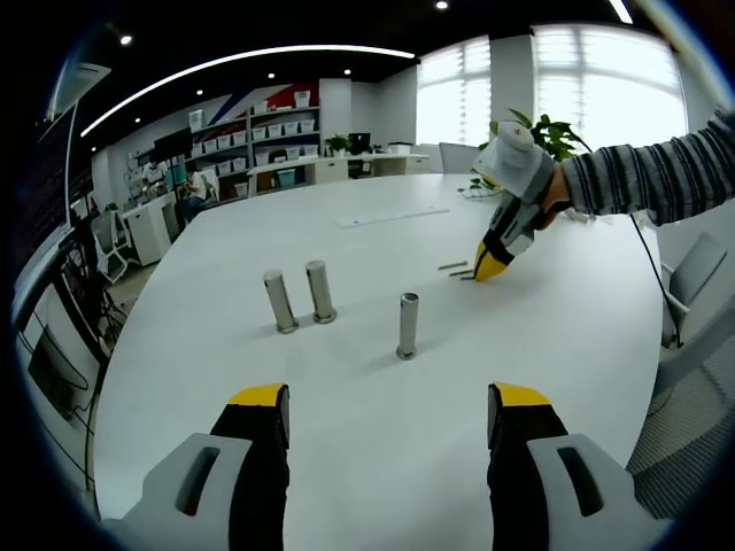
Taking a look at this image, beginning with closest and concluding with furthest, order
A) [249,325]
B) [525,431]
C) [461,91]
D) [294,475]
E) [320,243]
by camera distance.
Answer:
[525,431], [294,475], [249,325], [320,243], [461,91]

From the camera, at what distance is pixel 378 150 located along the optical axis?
353.5 cm

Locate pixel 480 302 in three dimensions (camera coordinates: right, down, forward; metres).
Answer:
(0.117, 0.026, 0.276)

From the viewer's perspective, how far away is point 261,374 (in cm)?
18.8

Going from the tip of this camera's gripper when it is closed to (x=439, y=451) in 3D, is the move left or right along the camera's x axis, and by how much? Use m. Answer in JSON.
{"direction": "right", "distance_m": 0.035}

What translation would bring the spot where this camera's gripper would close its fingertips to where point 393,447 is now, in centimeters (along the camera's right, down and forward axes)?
(0.4, 5.6, 2.4)

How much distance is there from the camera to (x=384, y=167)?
3.522 meters

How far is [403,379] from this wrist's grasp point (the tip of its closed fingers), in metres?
0.080

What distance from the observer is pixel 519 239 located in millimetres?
242

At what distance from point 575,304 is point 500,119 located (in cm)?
301.0

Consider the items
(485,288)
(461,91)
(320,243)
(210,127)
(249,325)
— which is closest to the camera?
(249,325)

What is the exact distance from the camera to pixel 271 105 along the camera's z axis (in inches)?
151.12

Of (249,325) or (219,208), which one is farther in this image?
(219,208)

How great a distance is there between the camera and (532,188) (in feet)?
0.666

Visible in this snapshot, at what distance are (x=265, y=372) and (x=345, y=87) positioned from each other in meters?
5.988

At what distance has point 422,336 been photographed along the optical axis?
232 mm

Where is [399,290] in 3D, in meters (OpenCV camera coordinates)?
(0.020, 0.012, 0.299)

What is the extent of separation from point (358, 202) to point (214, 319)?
20.60 inches

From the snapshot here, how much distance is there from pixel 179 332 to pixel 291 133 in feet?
16.806

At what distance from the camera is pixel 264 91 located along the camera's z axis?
3.652m

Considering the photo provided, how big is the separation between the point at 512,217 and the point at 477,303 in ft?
0.389

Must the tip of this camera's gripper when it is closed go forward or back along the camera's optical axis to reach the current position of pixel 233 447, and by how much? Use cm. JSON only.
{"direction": "back", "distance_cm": 6.4}

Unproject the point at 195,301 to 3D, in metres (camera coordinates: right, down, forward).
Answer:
(-0.270, 0.029, 0.275)

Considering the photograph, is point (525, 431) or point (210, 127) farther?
point (210, 127)

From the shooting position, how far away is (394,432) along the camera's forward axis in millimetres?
149

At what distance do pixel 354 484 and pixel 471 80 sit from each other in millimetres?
3968

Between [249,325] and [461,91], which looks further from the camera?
[461,91]
